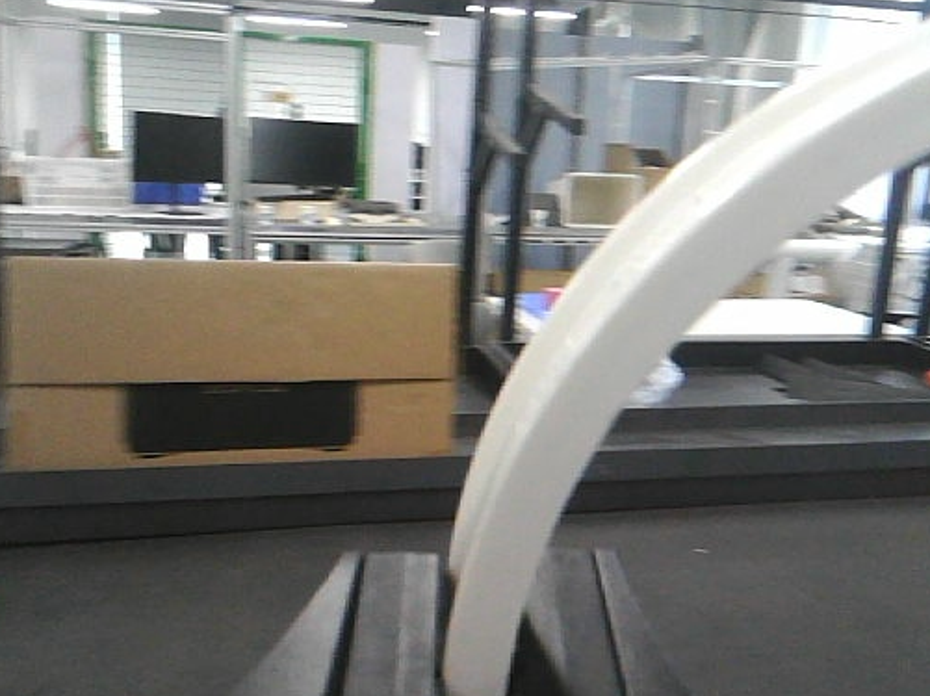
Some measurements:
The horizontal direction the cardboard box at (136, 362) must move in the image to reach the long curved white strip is right.
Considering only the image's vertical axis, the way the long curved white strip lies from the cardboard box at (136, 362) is up.
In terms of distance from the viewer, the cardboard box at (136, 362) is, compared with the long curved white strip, farther.
